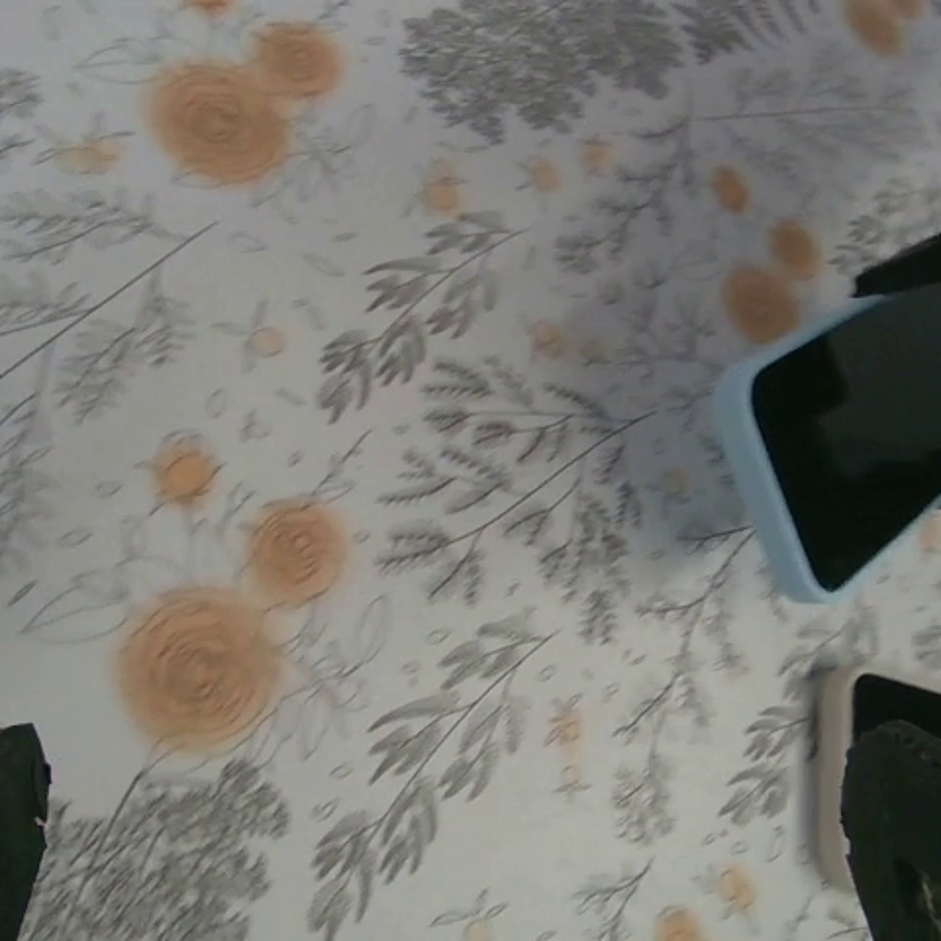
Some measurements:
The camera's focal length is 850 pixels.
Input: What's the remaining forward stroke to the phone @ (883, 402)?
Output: 18.6 centimetres.
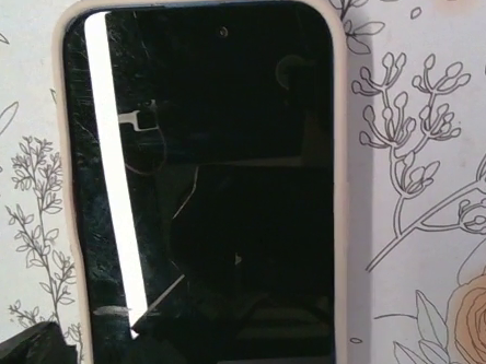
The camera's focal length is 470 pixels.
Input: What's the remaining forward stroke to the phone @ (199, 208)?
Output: 4.0 centimetres.
